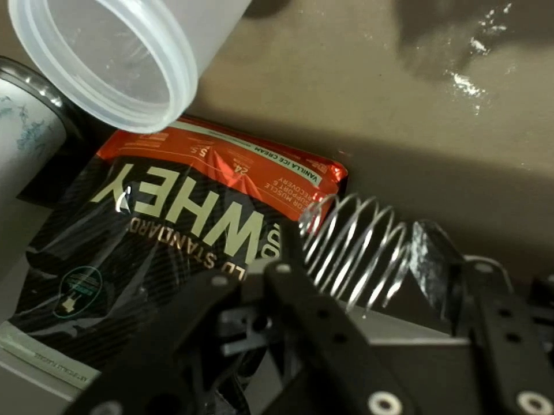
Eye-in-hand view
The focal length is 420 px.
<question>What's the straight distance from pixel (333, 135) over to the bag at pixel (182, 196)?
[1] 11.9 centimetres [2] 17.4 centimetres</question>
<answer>2</answer>
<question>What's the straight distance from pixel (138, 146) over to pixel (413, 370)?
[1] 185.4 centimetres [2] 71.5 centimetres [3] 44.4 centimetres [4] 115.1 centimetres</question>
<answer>3</answer>
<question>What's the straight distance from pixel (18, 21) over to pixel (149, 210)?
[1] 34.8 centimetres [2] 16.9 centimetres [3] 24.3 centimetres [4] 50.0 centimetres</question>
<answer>3</answer>
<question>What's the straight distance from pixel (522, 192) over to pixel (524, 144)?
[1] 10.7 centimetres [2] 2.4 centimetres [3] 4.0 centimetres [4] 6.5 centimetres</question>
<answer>4</answer>
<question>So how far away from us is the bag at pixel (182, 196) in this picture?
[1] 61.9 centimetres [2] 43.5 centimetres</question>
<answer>2</answer>
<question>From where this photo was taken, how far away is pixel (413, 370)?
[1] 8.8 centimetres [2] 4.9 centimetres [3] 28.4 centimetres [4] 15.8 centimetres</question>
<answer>1</answer>
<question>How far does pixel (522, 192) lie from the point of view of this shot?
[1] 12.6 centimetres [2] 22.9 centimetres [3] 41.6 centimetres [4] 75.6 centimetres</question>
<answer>3</answer>
